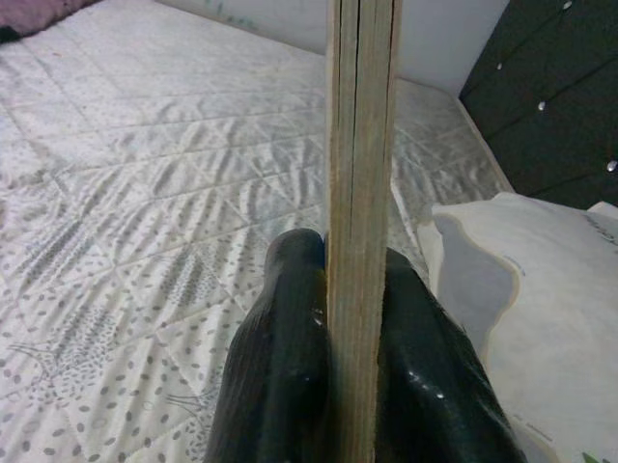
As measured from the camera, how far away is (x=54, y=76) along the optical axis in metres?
0.735

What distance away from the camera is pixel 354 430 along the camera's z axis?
0.065 m

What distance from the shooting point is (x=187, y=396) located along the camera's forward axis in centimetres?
38.5

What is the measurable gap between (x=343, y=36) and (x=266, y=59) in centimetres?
112.4

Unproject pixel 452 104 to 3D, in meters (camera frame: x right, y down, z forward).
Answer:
(0.442, -0.394, 1.231)

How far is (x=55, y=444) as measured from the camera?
0.328 metres

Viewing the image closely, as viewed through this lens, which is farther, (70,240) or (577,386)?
(70,240)

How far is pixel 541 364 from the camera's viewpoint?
1.261 feet

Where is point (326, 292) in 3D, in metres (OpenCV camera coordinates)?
(0.003, 0.011, 0.070)

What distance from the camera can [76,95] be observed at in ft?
2.328

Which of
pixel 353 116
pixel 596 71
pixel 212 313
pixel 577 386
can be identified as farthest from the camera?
pixel 596 71

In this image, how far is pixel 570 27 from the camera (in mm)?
862

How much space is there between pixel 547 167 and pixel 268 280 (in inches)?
36.32

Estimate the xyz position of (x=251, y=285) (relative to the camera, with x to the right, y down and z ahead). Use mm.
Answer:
(-77, 72, 508)

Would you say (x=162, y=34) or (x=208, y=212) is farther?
(x=162, y=34)

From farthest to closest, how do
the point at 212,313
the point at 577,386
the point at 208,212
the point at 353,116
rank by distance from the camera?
the point at 208,212 > the point at 212,313 > the point at 577,386 > the point at 353,116

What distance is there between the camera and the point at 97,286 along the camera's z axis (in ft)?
1.454

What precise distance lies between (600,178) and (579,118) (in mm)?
152

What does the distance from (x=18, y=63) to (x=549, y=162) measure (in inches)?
42.05

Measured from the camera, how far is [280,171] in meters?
0.717

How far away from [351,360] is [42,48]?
3.257ft

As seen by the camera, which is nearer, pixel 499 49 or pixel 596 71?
pixel 596 71

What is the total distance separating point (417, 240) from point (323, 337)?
2.130 feet
